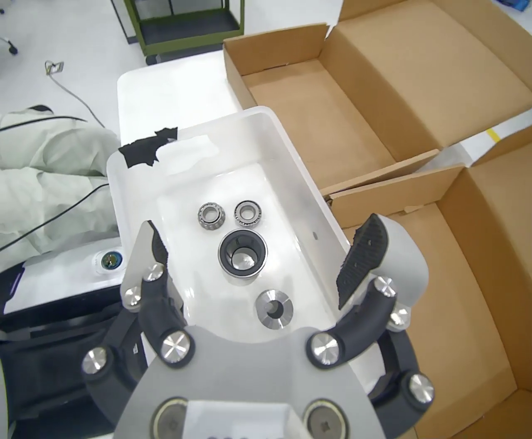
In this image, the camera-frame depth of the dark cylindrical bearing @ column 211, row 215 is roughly 28.2 centimeters.
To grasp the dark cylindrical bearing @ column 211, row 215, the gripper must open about 3.7 centimeters.
